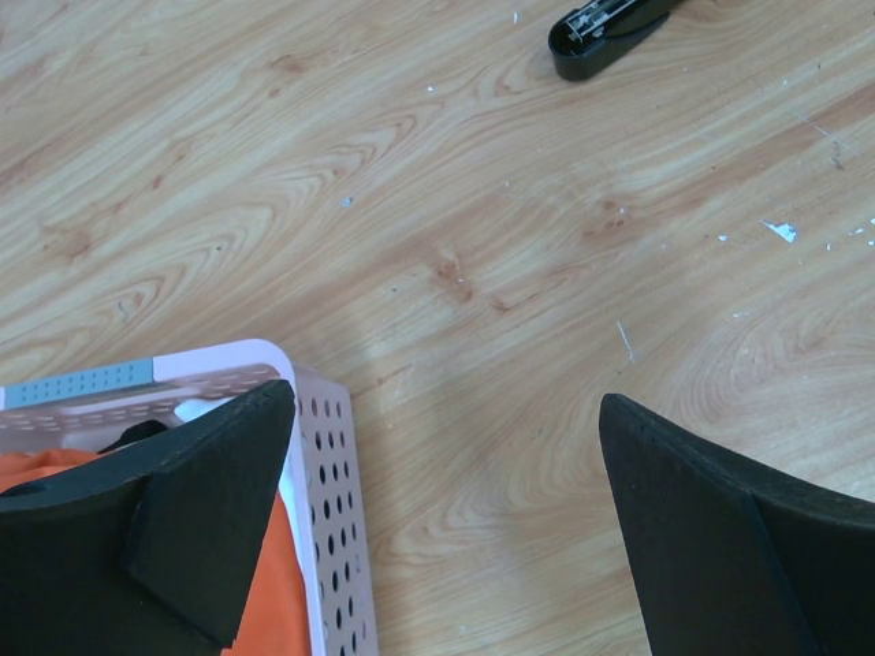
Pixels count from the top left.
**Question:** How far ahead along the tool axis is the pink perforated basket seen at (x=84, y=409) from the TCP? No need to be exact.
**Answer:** Around 5 centimetres to go.

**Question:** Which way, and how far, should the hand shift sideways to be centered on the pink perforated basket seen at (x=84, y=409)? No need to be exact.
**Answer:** Estimate: 18 centimetres to the left.

